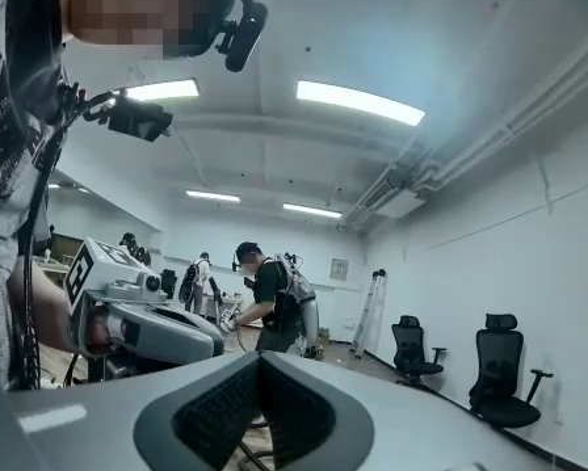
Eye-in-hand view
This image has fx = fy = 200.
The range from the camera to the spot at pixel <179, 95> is 168 centimetres.
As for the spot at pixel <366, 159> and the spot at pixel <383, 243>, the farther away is the spot at pixel <383, 243>.
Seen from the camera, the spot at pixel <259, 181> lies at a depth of 471 centimetres.
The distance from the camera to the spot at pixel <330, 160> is 367 centimetres.
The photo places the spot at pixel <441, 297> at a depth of 259 centimetres.
